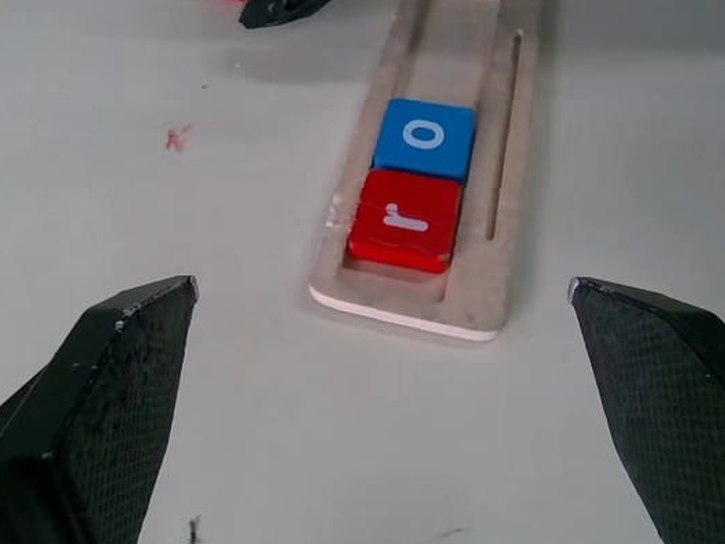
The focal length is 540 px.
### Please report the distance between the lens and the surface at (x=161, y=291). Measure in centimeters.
Approx. 8.3 centimeters.

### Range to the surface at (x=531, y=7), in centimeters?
Approx. 22.5 centimeters.

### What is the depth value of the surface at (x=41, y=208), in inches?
Approx. 6.8 inches.

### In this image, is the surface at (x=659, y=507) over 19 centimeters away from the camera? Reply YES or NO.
NO.

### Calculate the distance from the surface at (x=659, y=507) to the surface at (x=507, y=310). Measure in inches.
Approx. 3.5 inches.

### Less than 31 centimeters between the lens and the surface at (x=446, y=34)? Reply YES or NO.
YES.

